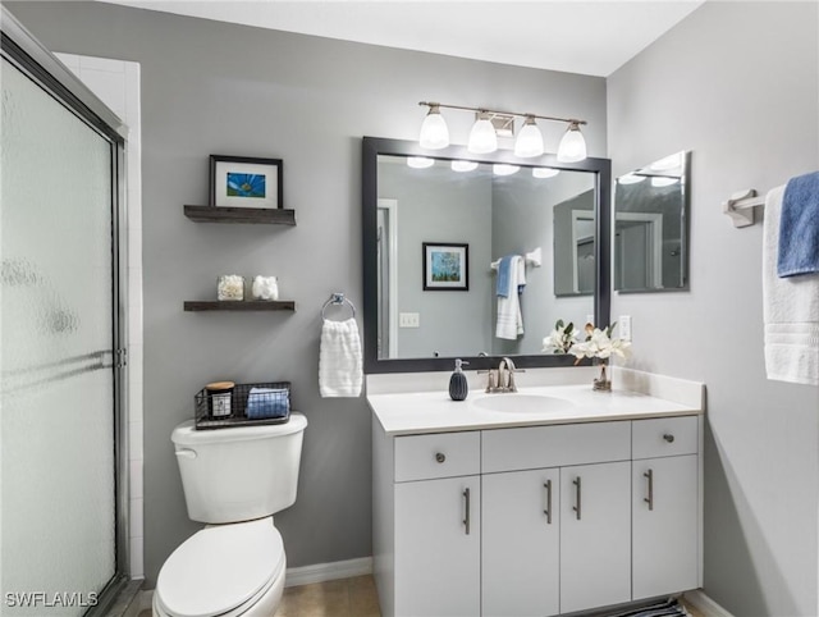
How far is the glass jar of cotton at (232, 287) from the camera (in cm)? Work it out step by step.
Edge pixels: (216, 288), (244, 288)
Real size ≈ 11.0 cm
Size in pixels = 244 - 216 = 28 px
Focal length ≈ 430 px
Distance = focal length · real size / size in pixels = 430 · 11.0 / 28 = 168.9 cm
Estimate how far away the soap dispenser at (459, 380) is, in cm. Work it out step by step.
Edge pixels: (458, 358), (458, 401)
Real size ≈ 18.1 cm
Size in pixels = 401 - 358 = 43 px
Distance = focal length · real size / size in pixels = 430 · 18.1 / 43 = 181.0 cm
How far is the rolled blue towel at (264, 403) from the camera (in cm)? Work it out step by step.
Edge pixels: (246, 404), (290, 404)
Real size ≈ 16.7 cm
Size in pixels = 290 - 246 = 44 px
Distance = focal length · real size / size in pixels = 430 · 16.7 / 44 = 163.2 cm
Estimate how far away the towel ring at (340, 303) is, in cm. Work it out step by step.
Edge pixels: (321, 310), (356, 310)
Real size ≈ 15.2 cm
Size in pixels = 356 - 321 = 35 px
Distance = focal length · real size / size in pixels = 430 · 15.2 / 35 = 186.7 cm
